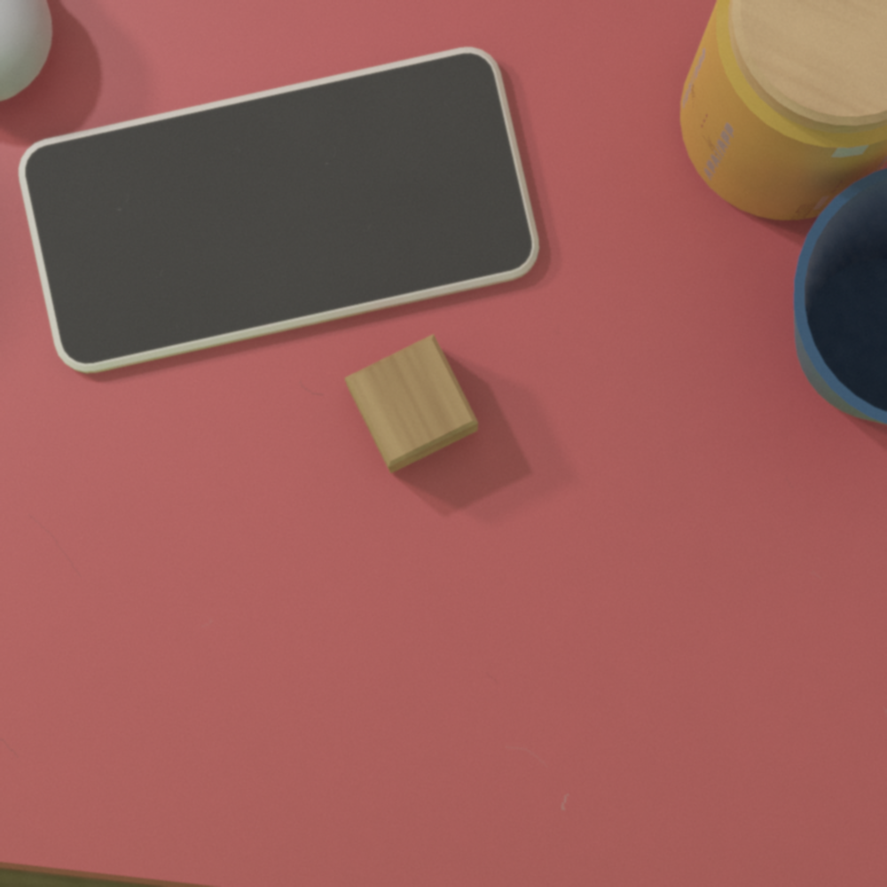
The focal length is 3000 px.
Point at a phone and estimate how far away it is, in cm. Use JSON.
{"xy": [278, 209], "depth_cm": 91.4}
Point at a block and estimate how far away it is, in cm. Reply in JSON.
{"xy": [412, 404], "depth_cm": 88.8}
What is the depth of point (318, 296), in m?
0.912
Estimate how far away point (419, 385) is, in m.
0.888
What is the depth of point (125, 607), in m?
0.913
